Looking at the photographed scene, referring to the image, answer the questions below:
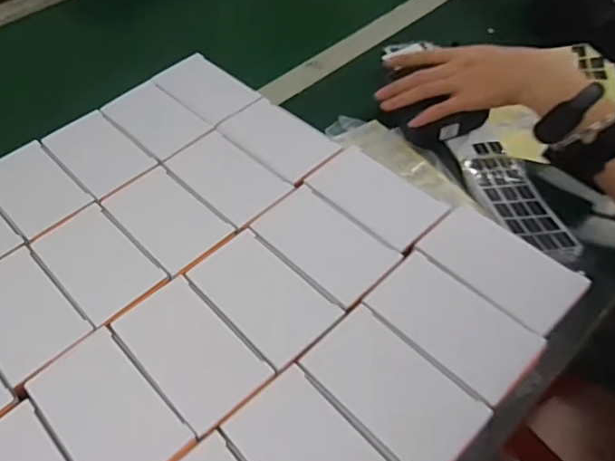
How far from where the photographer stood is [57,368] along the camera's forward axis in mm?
324

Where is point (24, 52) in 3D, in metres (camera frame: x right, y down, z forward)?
(-0.484, -0.303, 0.821)

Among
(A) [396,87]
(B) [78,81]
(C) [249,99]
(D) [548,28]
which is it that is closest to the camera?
(C) [249,99]

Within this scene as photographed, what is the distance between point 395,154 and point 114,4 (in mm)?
612

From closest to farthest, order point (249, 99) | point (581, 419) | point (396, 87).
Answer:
point (249, 99), point (396, 87), point (581, 419)

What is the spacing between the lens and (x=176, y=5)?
100.1cm

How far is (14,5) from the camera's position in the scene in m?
0.798

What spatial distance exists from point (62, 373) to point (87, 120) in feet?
0.806

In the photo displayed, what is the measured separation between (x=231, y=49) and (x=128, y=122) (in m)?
0.908

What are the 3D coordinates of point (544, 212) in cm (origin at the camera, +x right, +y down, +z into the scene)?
(22.4, -2.0, 59.7)

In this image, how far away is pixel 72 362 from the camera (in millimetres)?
328

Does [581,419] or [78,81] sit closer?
[78,81]

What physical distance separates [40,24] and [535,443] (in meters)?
1.222

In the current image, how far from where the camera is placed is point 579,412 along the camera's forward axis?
115.1cm

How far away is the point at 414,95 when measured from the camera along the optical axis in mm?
609

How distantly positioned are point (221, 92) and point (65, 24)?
535 millimetres

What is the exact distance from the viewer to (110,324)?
34.6 cm

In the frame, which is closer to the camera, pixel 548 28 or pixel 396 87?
pixel 396 87

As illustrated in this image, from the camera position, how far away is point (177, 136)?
1.524 feet

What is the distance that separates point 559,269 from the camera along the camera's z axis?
0.422 metres

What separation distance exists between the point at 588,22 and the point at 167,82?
1.845 feet

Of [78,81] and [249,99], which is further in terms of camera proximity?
[78,81]

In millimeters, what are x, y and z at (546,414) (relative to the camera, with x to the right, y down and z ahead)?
(453, 366, 1220)
